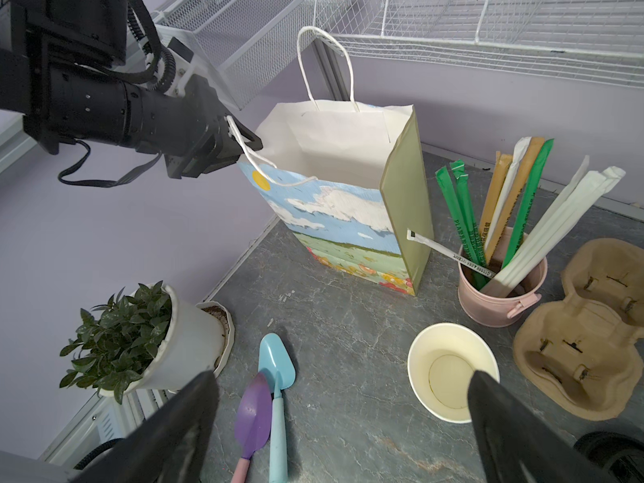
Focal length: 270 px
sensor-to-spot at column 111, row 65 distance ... 24.3 cm.
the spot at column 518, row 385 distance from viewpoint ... 34.0 cm.
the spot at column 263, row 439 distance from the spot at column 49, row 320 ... 42.1 cm.
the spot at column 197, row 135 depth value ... 29.4 cm.
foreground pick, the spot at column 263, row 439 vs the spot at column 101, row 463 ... The spot at column 101, row 463.
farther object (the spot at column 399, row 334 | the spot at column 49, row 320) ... The spot at column 49, row 320.
